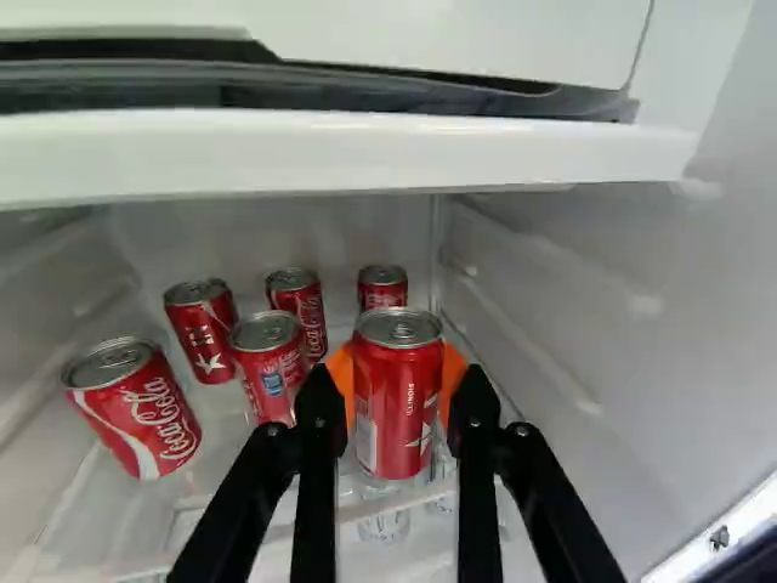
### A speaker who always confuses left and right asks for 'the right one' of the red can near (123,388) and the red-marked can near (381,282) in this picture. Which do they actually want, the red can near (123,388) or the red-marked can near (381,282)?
the red can

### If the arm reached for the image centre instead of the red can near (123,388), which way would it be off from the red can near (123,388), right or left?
right

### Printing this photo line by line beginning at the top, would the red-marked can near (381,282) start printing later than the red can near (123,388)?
no

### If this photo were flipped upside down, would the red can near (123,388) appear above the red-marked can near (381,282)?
yes

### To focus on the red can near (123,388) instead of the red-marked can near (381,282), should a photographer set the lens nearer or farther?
nearer

